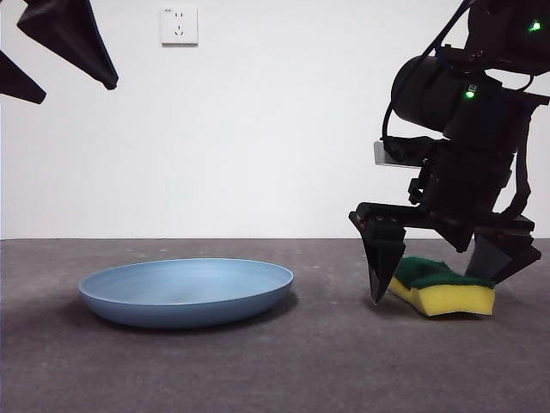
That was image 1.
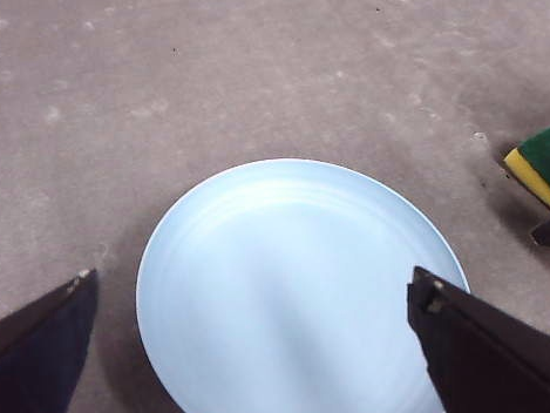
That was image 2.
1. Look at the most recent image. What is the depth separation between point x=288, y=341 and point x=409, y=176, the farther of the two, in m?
Roughly 0.101 meters.
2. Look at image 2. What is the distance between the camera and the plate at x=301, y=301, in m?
Roughly 0.339 meters.
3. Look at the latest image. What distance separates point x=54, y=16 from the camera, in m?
Roughly 0.502 meters.
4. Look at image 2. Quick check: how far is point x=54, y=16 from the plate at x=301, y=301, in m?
Roughly 0.372 meters.
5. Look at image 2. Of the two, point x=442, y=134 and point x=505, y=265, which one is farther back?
Point x=442, y=134.
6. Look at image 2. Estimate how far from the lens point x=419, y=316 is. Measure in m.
Roughly 0.129 meters.
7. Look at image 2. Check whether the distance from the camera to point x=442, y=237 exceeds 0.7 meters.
No.
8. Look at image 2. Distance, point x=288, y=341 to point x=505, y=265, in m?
Roughly 0.167 meters.
